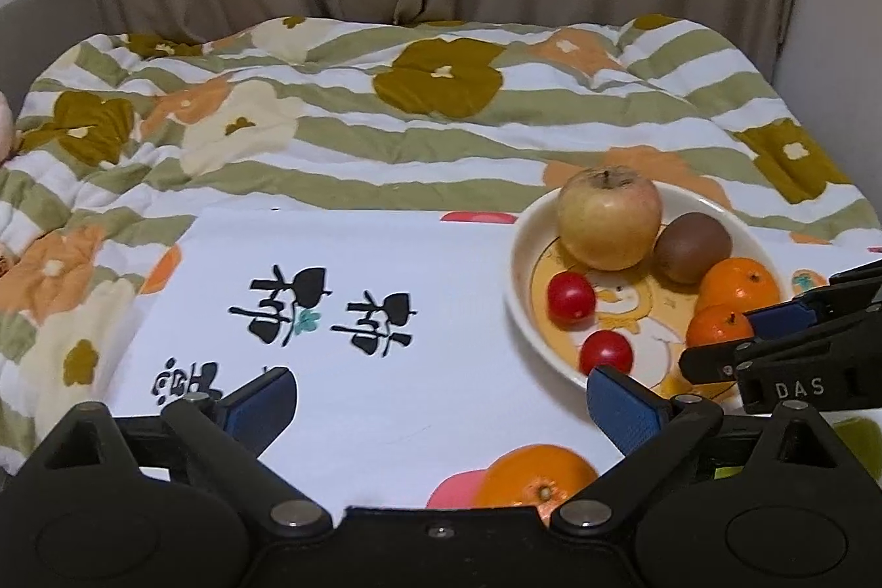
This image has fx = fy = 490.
[request] If the large orange near column 741, row 283 were packed so it is in the same image column as the red tomato near column 570, row 296, would that mean pushing it left?
[reply] Yes
[request] Does the right half of the photo contain more or less of the large orange near column 741, row 283 than the left half?
[reply] More
[request] Moving the kiwi near column 694, row 242 which way, right or left, would make it less off-centre in the picture?
[reply] Left
